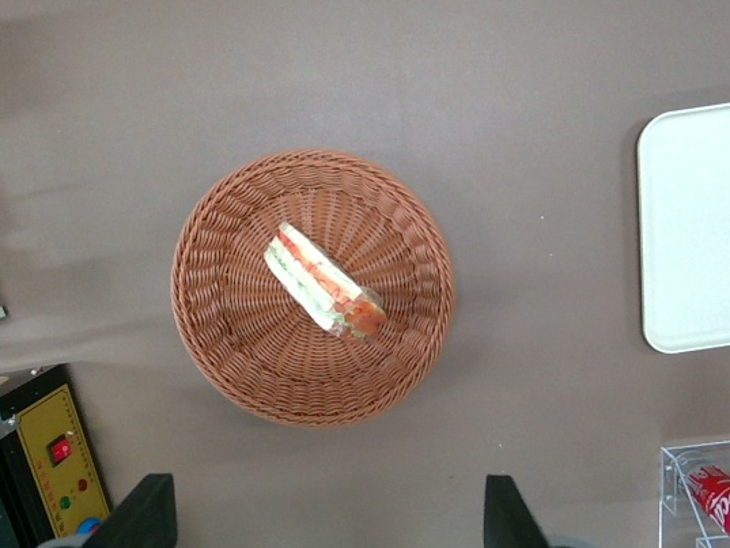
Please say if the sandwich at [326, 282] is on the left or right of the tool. left
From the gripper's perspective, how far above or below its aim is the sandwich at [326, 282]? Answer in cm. up 3
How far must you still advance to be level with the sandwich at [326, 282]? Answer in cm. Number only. 33
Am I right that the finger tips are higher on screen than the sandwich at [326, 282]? no
